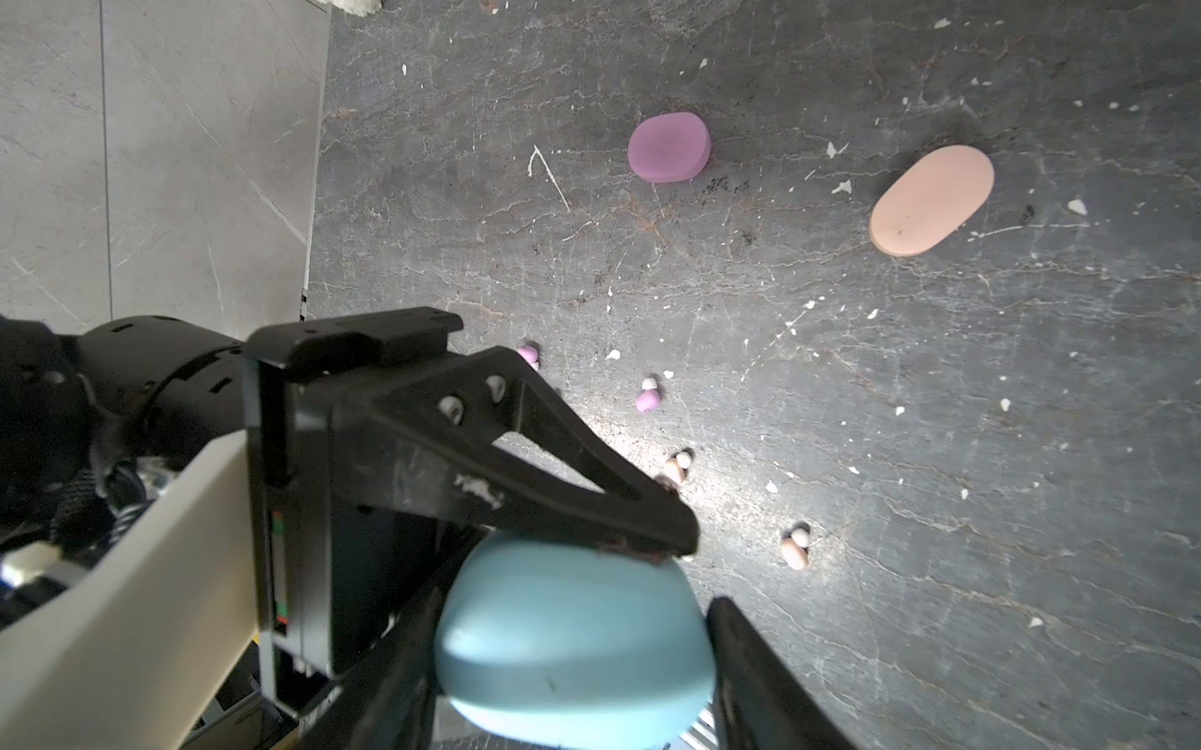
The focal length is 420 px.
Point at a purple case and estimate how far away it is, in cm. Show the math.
Pixel: (668, 147)
Edge pixels: (627, 153), (711, 142)
Size in the image = √((711 - 627)² + (153 - 142)²) = 85 px
Physical size ≈ 6.2 cm
Depth = focal length · physical size / size in the image = 420 · 6.2 / 85 = 30.6 cm
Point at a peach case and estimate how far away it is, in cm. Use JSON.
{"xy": [931, 197], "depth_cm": 23.8}
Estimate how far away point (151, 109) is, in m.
0.47
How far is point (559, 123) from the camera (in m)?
0.37
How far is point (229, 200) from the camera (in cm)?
56.0
